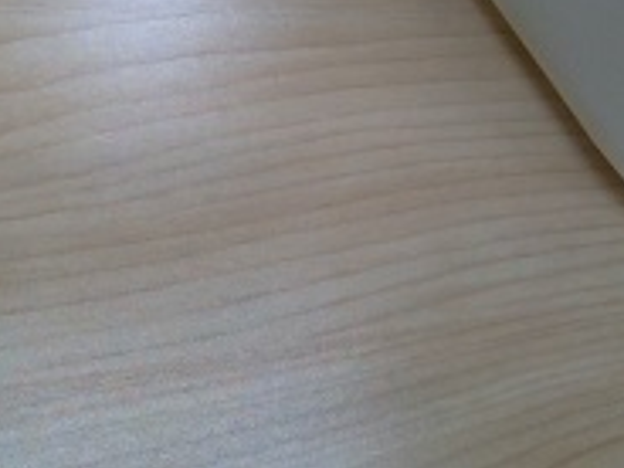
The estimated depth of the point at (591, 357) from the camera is 14.5 cm.
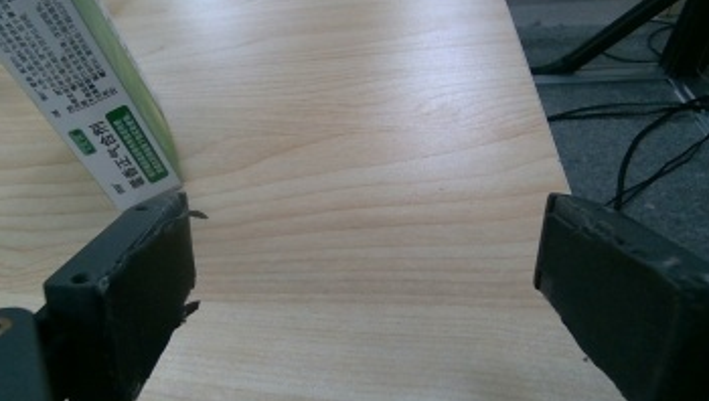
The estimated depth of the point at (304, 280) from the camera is 14.7 cm.
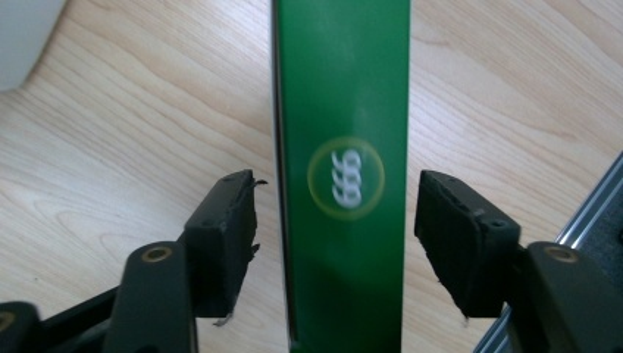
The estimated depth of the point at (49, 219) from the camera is 20.3 cm.
